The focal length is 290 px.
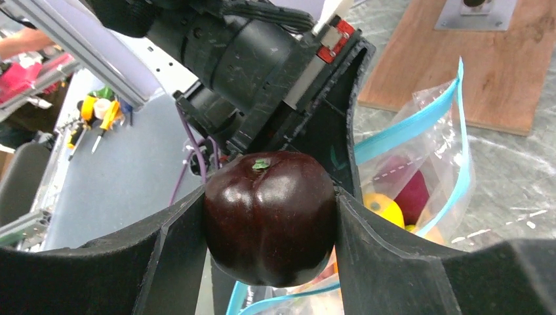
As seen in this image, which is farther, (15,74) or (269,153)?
(15,74)

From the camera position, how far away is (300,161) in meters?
0.125

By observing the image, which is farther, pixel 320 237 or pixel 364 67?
pixel 364 67

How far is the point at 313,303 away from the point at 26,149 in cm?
95.0

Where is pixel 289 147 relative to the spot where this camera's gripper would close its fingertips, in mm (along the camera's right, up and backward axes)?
(10, 24, -28)

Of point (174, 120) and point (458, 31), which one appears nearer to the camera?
point (458, 31)

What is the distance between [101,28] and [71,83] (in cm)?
58.4

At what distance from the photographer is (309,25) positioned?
14.5 cm

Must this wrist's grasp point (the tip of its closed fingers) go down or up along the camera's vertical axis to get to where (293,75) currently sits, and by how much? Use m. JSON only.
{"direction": "up", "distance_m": 0.059}

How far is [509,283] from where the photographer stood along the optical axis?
36 millimetres

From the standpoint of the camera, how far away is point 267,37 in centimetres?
15.6

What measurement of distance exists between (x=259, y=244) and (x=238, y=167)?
3.4 cm

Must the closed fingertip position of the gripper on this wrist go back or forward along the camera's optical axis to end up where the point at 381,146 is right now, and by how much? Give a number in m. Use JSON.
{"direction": "forward", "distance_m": 0.032}

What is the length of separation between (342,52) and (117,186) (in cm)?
58.8

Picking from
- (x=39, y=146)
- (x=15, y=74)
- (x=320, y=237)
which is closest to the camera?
(x=320, y=237)

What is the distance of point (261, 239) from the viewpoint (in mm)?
110

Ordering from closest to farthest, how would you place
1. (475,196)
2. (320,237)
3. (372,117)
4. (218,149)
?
(320,237) < (475,196) < (372,117) < (218,149)

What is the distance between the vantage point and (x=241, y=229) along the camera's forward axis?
112mm

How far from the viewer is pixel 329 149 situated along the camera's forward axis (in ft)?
0.586

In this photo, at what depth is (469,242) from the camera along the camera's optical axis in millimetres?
307

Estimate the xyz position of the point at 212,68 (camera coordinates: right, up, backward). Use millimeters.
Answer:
(-40, 50, -162)

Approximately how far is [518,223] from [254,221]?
0.326 metres

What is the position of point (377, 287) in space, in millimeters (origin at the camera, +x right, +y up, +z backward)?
(25, -35, -76)

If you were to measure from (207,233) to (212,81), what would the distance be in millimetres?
92

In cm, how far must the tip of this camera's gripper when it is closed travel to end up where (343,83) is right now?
7.0

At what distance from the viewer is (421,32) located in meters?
0.481

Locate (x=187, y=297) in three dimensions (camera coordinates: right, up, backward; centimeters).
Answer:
(-3.6, -5.3, -10.7)
